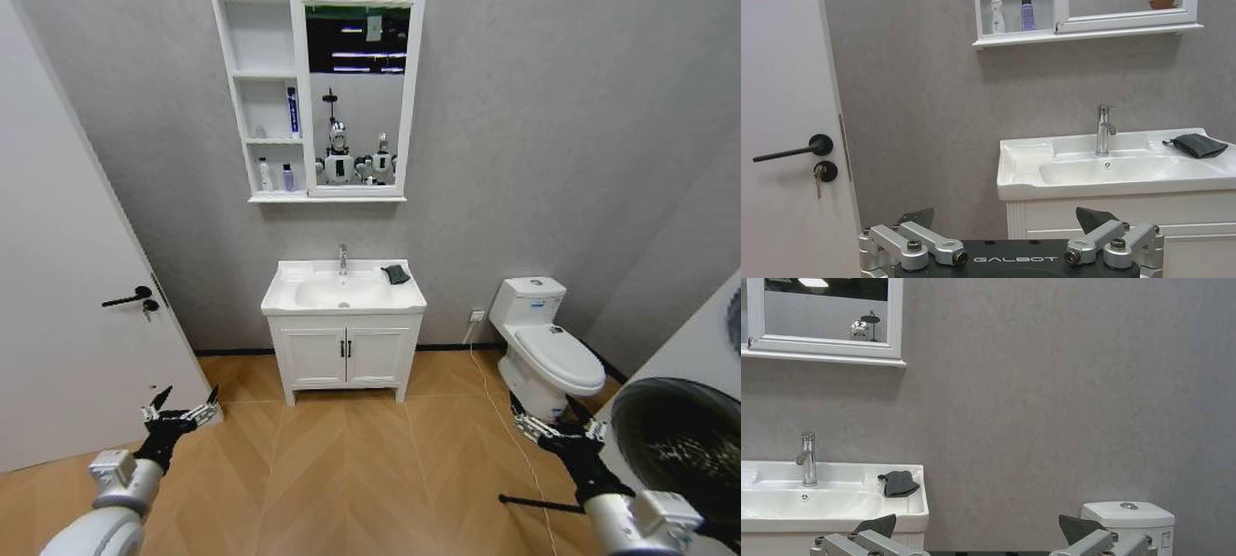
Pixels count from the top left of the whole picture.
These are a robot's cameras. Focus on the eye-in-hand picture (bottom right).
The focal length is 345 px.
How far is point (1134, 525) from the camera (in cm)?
130.3
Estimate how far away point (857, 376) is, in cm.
126.2
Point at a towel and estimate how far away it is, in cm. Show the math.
Position in the image: (898, 483)
Edge pixels: (883, 488), (912, 479)
Span in the image = √((912 − 883)² + (488 − 479)²) = 30 px
Physical span ≈ 10.5 cm
Distance from the camera = focal length × physical span ÷ span in the image = 345 × 10.5 ÷ 30 = 120.8 cm
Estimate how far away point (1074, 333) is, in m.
1.372
